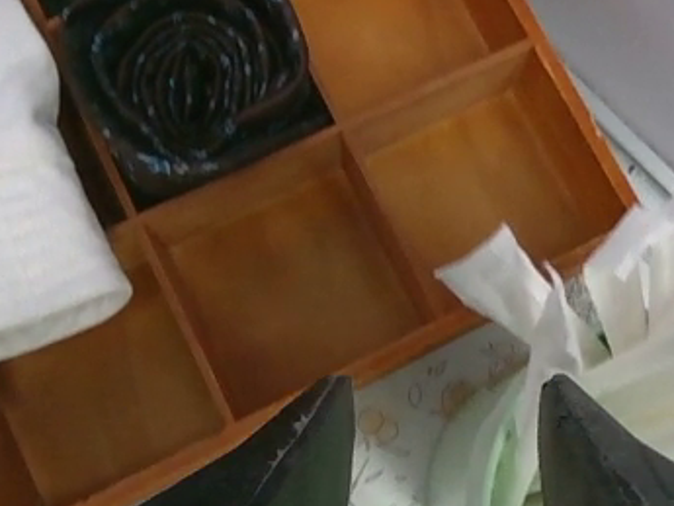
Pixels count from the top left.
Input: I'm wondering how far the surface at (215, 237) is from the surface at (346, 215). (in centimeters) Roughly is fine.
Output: 6 cm
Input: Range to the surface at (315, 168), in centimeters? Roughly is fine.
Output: 35 cm
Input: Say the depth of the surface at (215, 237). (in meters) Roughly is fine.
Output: 0.36 m
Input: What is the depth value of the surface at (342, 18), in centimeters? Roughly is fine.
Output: 38 cm
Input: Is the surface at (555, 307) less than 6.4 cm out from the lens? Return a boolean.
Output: false
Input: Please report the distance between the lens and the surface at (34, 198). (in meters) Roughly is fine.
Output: 0.28 m
